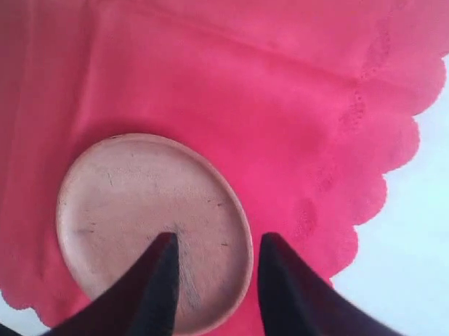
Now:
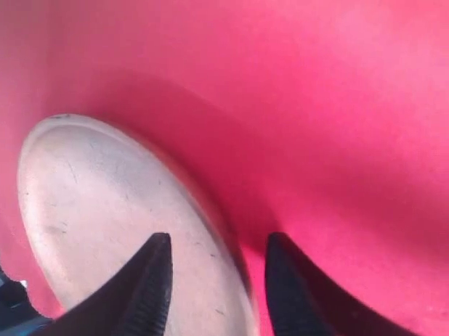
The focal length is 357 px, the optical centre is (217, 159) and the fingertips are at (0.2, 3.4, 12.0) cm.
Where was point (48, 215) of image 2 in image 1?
[79, 220]
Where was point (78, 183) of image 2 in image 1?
[113, 186]
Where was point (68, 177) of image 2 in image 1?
[105, 183]
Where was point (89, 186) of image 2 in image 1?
[123, 185]
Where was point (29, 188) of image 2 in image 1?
[67, 199]
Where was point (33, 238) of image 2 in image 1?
[64, 241]
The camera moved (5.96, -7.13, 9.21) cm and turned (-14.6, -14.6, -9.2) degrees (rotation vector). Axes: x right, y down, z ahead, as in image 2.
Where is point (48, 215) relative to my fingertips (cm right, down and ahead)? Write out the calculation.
Match in image 1: (79, 220)
Lens distortion: small
Corrected for the turn = (79, 220) rotated by (14.6, 14.6, 9.2) degrees = (176, 113)
Disparity in x = 176 - 48 = 128 px
Pixels from centre = 176 - 217 = -41 px
Depth = (focal length * move right - pixels from centre * move ahead) / disparity = (357 * 5.96 - (-41) * 9.21) / 128 = (2127.72 - (-377.61)) / 128 = 2505.33 / 128 = 19.6 cm
Right of the camera = (x - centre x) * depth / focal length = (48 - 217) * 19.6 / 357 = -9.3 cm
Down from the camera = (y - centre y) * depth / focal length = (215 - 159) * 19.6 / 357 = 3.1 cm
Offset = (right, down, depth) - fingertips = (-9.3, 3.1, 19.6) - (0.2, 3.4, 12.0) = (-9.5, -0.3, 7.6) cm
Would closing now pinch that exact spot? no
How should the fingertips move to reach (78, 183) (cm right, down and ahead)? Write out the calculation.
Match in image 1: (113, 186)
Lens distortion: small
Corrected for the turn = (113, 186) rotated by (14.6, 14.6, 9.2) degrees = (210, 85)
Disparity in x = 210 - 78 = 132 px
Pixels from centre = 210 - 217 = -7 px
Depth = (focal length * move right - pixels from centre * move ahead) / disparity = (357 * 5.96 - (-7) * 9.21) / 132 = (2127.72 - (-64.47)) / 132 = 2192.19 / 132 = 16.6 cm
Right of the camera = (x - centre x) * depth / focal length = (78 - 217) * 16.6 / 357 = -6.5 cm
Down from the camera = (y - centre y) * depth / focal length = (183 - 159) * 16.6 / 357 = 1.1 cm
Offset = (right, down, depth) - fingertips = (-6.5, 1.1, 16.6) - (0.2, 3.4, 12.0) = (-6.7, -2.3, 4.6) cm
Would closing now pinch that exact spot? no
